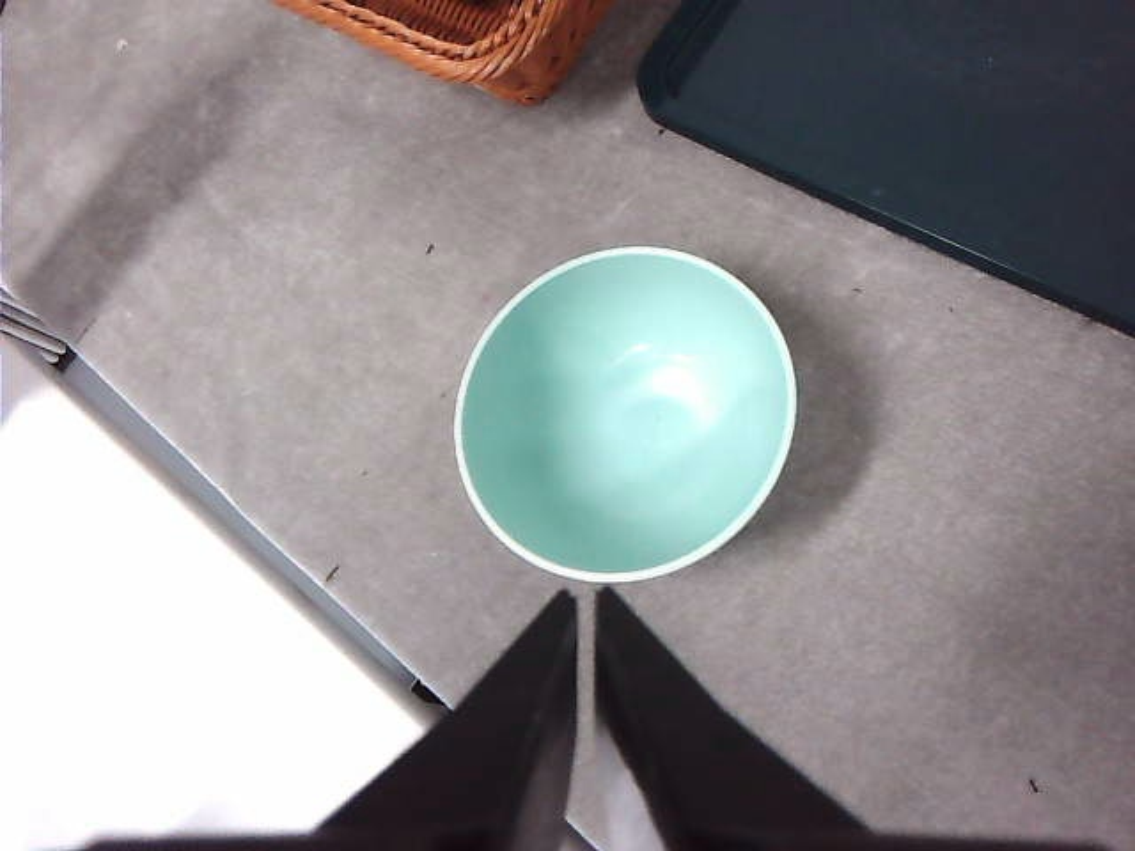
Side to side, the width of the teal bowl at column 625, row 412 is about 0.124 meters.
